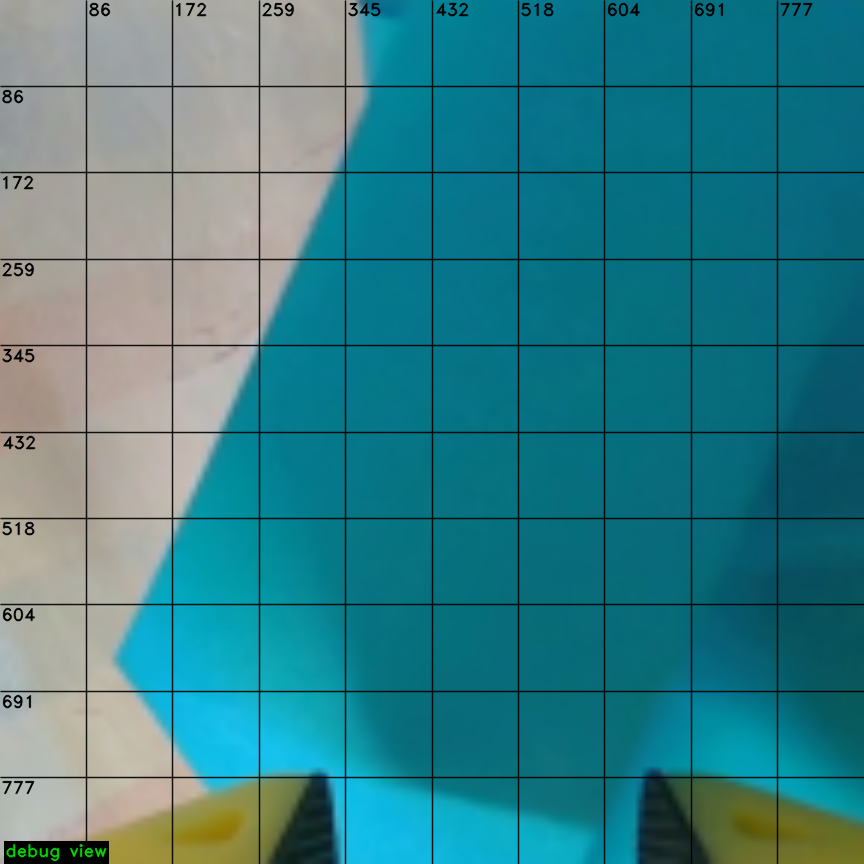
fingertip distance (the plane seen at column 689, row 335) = 1.9 inches.
